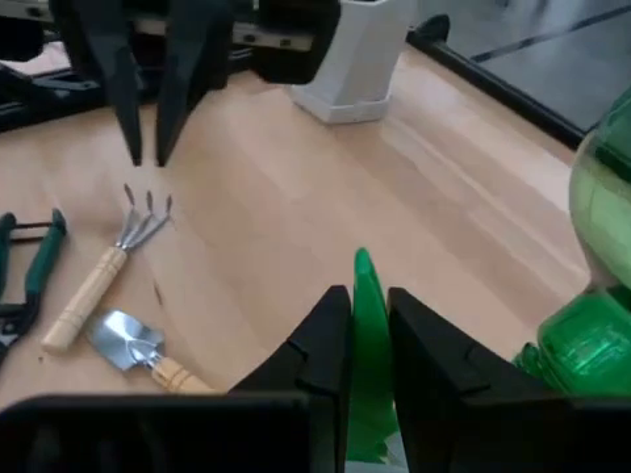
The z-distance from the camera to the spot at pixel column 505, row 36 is 264.5 centimetres.
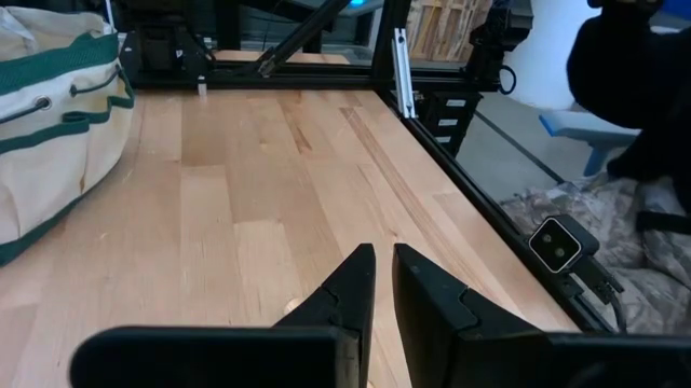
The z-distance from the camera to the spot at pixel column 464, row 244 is 37.9 centimetres.
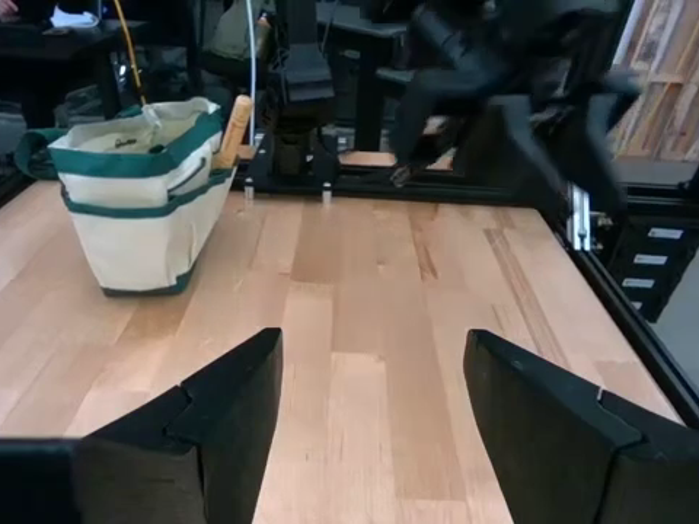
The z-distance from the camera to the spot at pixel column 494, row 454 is 9.1 centimetres.
